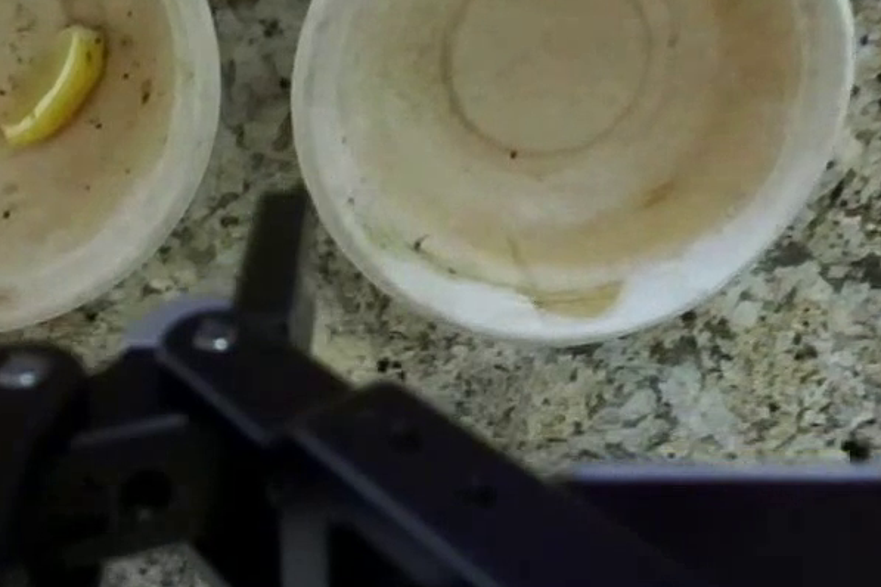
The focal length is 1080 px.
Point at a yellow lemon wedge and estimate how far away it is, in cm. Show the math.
Pixel: (61, 92)
Edges: (23, 146), (98, 31)
Apparent size = √((98 - 23)² + (146 - 31)²) = 137 px
Real size ≈ 5.4 cm
Depth = focal length × real size / apparent size = 1080 × 5.4 / 137 = 42.6 cm
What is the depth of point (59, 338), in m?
0.479
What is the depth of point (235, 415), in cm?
10.3
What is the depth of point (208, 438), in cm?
10.9
